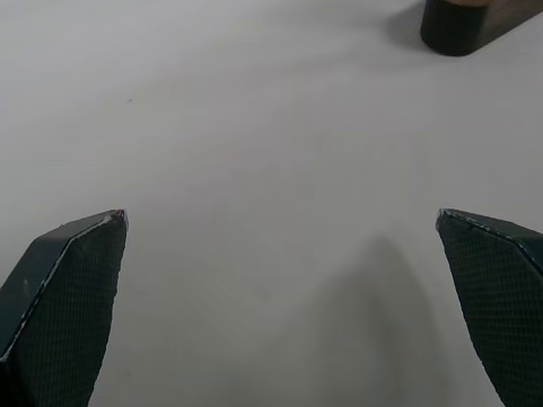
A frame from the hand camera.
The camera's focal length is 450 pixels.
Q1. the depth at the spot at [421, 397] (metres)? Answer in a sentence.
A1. The spot at [421, 397] has a depth from the camera of 0.096 metres.

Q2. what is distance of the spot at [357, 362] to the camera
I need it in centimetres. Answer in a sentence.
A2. From where the picture was taken, the spot at [357, 362] is about 10.3 centimetres away.

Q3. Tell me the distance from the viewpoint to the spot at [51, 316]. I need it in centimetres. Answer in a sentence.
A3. The camera is separated from the spot at [51, 316] by 6.3 centimetres.

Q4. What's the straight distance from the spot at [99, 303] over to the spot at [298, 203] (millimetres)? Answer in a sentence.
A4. A string stretched from the spot at [99, 303] to the spot at [298, 203] would measure 65 millimetres.

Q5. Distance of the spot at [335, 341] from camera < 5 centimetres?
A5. nope

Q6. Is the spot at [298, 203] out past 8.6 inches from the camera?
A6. nope

